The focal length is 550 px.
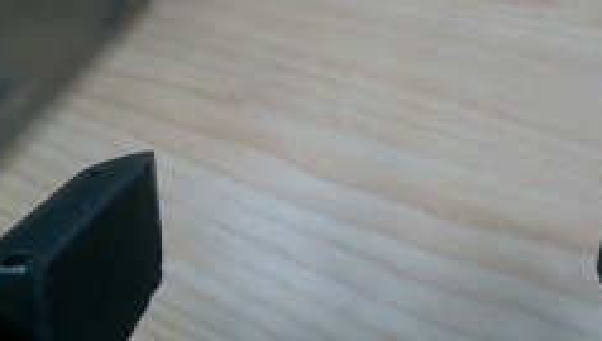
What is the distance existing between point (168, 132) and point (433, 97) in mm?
88

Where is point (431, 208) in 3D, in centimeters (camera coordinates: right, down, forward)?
(3.7, 1.1, 15.5)

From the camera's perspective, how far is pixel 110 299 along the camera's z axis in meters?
0.076

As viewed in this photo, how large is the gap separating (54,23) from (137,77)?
5.5 cm

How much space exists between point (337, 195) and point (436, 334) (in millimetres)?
48

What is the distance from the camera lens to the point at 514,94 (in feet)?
0.587

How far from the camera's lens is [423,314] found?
0.445 ft

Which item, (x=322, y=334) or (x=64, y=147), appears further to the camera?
(x=64, y=147)

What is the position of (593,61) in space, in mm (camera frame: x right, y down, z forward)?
(101, -38, 185)

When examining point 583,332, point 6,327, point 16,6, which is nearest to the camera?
point 6,327

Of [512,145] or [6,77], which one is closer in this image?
[512,145]

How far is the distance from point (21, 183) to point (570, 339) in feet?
0.531

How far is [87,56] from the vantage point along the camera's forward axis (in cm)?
21.1

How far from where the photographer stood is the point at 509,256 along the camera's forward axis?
143 millimetres

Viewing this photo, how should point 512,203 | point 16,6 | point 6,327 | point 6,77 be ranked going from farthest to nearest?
1. point 16,6
2. point 6,77
3. point 512,203
4. point 6,327

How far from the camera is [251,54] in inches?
8.02

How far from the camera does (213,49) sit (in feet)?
0.679

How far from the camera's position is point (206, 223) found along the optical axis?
0.159 m

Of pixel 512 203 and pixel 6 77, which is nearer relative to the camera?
pixel 512 203

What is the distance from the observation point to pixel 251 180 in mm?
167

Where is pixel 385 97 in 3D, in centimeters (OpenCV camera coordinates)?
(2.9, -2.5, 18.3)

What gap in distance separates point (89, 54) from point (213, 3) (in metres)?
0.053

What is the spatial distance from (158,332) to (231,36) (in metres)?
0.117
